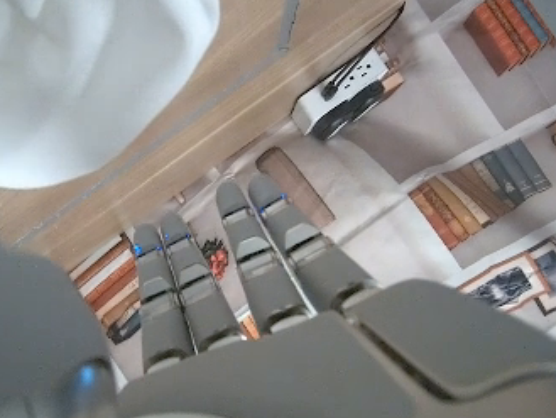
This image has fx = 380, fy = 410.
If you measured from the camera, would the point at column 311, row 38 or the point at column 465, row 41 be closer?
point at column 311, row 38

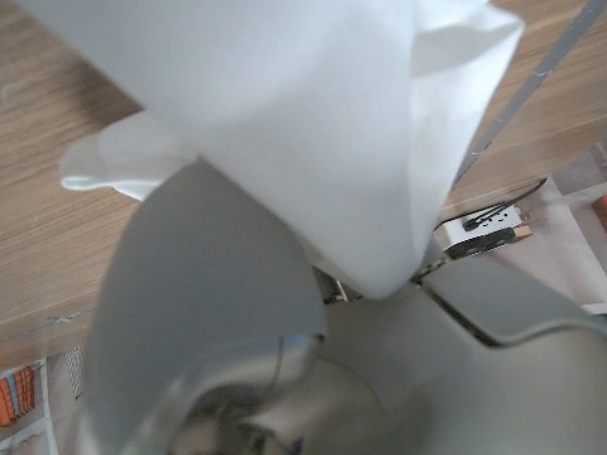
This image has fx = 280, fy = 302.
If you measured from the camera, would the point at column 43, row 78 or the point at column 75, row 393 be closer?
point at column 43, row 78

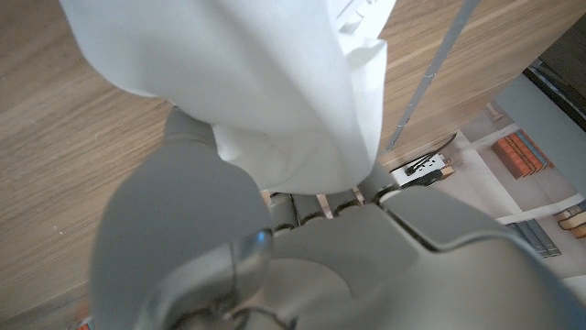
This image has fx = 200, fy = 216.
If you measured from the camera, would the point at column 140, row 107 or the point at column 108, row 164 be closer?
point at column 140, row 107

